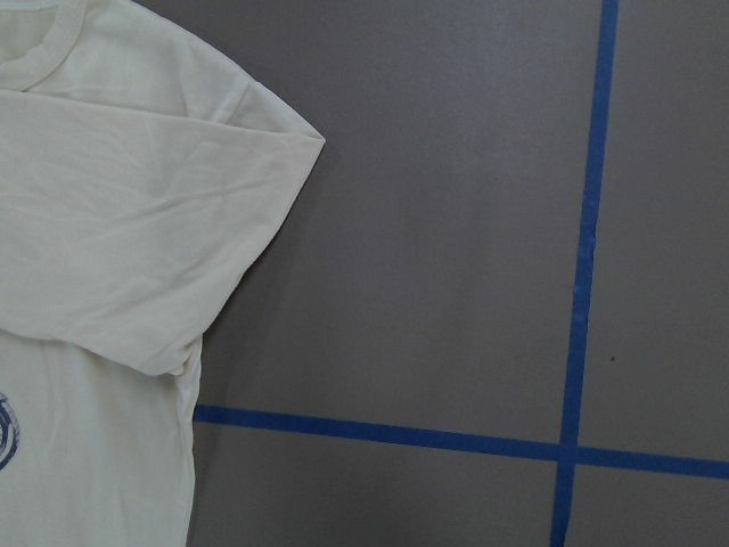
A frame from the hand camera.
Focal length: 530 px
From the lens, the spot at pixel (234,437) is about 30.3 cm away.
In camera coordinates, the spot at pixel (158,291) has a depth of 30.3 cm.
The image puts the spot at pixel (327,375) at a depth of 30.5 cm.
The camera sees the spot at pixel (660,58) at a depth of 31.6 cm.
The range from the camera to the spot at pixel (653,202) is 31.1 cm.
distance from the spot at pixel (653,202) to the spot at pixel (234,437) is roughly 28.1 cm
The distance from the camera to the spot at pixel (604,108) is 31.4 cm.
